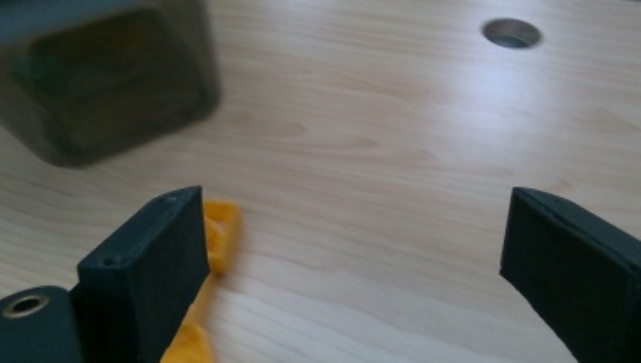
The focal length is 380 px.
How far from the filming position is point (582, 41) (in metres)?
0.316

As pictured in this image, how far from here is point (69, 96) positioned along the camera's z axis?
0.735 feet

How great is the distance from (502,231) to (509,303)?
0.041 m

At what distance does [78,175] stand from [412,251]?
21.1 centimetres

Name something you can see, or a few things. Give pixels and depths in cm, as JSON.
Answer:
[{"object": "orange brick", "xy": [222, 237], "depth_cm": 19.7}, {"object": "box", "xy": [83, 78], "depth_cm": 22.1}]

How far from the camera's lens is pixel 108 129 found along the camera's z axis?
0.248 meters

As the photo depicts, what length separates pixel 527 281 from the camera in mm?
86

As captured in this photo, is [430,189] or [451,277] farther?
[430,189]

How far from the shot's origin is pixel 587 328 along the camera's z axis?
7.0cm

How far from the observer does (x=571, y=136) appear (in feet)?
0.813

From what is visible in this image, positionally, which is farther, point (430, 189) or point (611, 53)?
point (611, 53)

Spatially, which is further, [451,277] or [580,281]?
[451,277]

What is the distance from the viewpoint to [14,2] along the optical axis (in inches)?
7.85

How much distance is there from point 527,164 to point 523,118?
44mm

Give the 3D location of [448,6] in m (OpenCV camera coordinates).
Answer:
(0.121, -0.166, 0.360)

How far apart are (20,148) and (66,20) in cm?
11.4

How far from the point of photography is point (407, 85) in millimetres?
288

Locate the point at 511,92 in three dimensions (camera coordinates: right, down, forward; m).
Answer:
(0.140, -0.065, 0.278)
